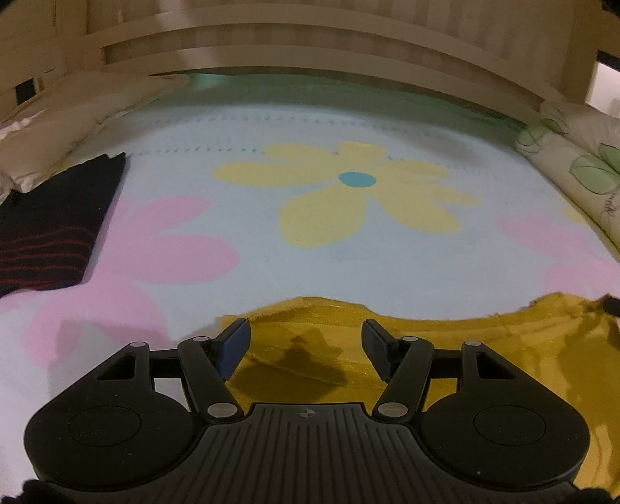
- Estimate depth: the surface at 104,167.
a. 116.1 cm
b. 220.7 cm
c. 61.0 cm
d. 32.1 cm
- d
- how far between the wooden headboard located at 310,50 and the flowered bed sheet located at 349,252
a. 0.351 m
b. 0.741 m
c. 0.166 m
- b
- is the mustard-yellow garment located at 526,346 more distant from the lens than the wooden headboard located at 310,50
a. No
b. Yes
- a
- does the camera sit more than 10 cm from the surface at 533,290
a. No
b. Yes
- b
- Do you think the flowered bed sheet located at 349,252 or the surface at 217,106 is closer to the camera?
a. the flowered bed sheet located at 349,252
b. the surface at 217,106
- a
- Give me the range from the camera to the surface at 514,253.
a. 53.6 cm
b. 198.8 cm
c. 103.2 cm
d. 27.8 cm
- d
